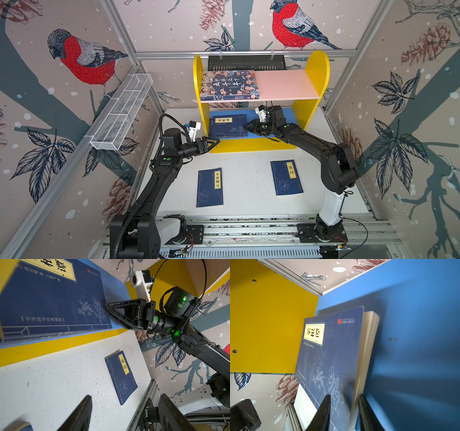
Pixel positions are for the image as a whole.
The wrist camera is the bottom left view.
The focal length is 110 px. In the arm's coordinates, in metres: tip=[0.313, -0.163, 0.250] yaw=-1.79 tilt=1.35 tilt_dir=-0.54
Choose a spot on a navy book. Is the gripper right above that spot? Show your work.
Navy book: pixel (51, 297)
Going straight down, the gripper lands at: (16, 421)
Gap right in the image: about -0.078 m (as if seen from straight overhead; perspective puts the point's pixel right of the landing spot)
Gap up in the image: about 0.112 m
Image right, in the arm's axes = (cos(yaw), sin(yaw)) = (cos(-1.79), sin(-1.79)) = (-0.217, -0.976)
Image up, in the arm's axes = (-sin(yaw), cos(yaw)) = (0.976, -0.217)
Move = gap right * image right + gap up * image up = -0.078 * (-0.217, -0.976) + 0.112 * (0.976, -0.217) = (0.126, 0.052) m
Goal = tip + move = (0.313, -0.163) + (0.126, 0.052) = (0.439, -0.111) m
Length of the move = sqrt(0.126^2 + 0.052^2) = 0.136 m
Lined up (within 0.02 m)? 0.136 >= 0.02, so no
